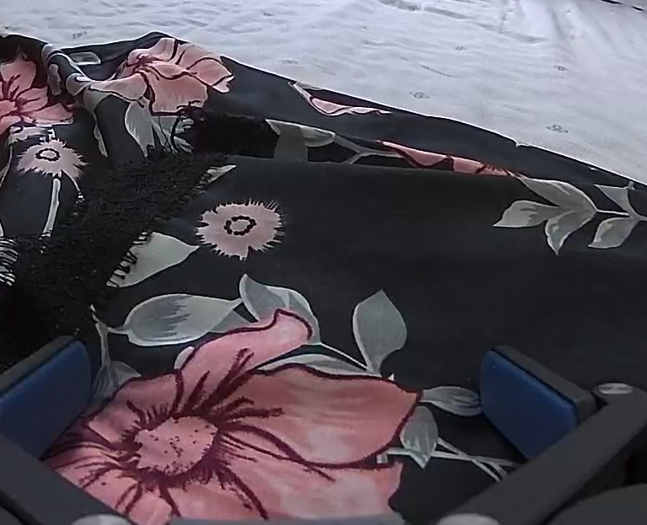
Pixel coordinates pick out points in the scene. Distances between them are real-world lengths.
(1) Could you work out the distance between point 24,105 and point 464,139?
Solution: Looks like 19.9 cm.
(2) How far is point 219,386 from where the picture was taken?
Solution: The depth is 14.4 cm.
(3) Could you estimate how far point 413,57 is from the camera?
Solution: Close to 43.7 cm.
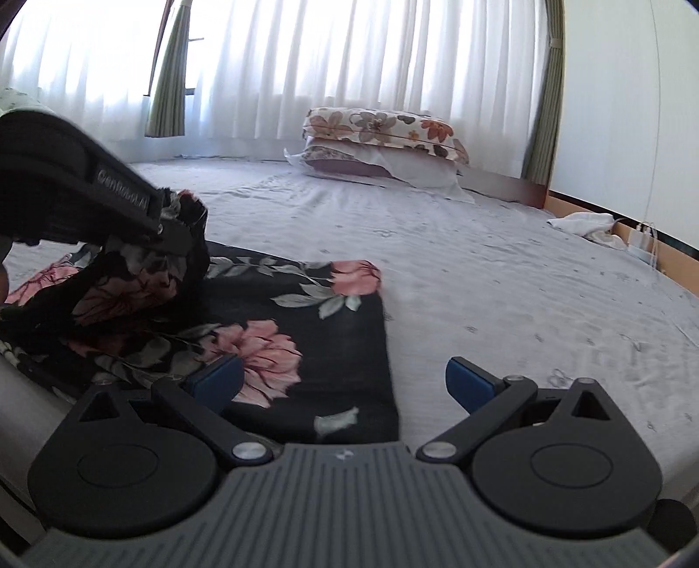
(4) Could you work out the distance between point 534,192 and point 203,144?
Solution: Looks like 201.7 cm.
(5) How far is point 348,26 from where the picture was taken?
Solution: The depth is 142.2 cm.
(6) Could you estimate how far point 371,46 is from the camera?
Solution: Close to 146.6 cm.
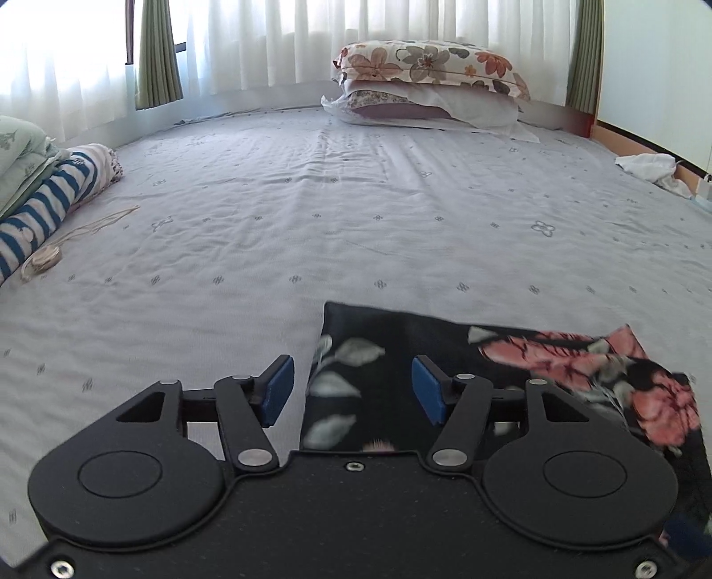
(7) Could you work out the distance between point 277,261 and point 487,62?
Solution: Looks like 110.5 cm.
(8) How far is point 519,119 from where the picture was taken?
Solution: The depth is 147.6 cm.
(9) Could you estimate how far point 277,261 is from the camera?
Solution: Close to 36.4 cm.
